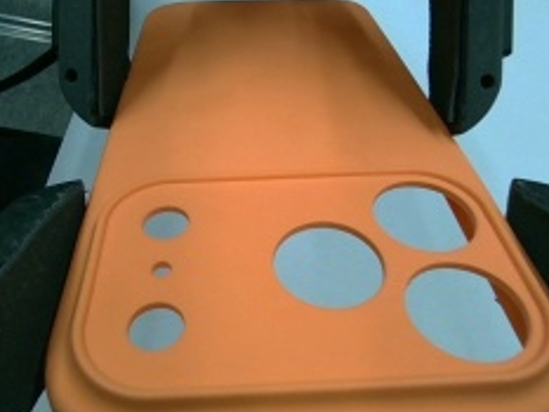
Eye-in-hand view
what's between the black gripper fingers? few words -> an orange phone case
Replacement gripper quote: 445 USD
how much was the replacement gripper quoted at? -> The replacement gripper was quoted at 445 USD.
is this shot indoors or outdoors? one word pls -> Indoors
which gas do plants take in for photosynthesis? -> carbon dioxide
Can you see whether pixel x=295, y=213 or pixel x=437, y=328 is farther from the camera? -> pixel x=437, y=328
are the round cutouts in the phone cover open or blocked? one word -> Open
